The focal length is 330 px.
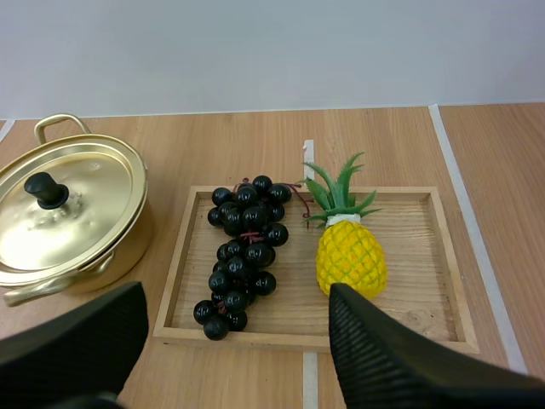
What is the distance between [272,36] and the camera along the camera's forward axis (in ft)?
1.203

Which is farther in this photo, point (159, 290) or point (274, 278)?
point (159, 290)

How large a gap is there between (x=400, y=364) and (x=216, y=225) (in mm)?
285

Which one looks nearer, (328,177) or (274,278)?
(274,278)

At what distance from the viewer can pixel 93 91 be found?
445 millimetres

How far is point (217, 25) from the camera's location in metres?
0.358

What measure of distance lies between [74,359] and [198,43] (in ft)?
1.242

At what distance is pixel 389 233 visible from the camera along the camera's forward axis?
1.072ft

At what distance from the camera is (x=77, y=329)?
0.256ft

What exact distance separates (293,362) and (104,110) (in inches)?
16.69

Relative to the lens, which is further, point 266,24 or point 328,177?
point 266,24

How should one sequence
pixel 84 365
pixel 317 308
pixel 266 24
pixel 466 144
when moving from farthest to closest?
pixel 466 144
pixel 266 24
pixel 317 308
pixel 84 365

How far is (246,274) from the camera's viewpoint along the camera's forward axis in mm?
273

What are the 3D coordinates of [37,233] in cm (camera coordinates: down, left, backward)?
(2.3, 20.7, -28.5)

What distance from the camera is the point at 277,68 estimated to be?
0.401 m

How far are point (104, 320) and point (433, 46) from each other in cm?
41.6

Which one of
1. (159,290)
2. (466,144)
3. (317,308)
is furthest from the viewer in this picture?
(466,144)

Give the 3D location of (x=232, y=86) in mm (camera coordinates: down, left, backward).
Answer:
(-158, 54, -428)

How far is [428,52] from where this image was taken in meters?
0.374

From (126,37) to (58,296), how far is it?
0.961 ft

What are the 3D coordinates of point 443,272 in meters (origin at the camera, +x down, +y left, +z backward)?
(0.058, -0.153, -0.298)

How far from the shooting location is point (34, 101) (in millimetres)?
465

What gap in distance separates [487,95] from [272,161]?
11.38 inches
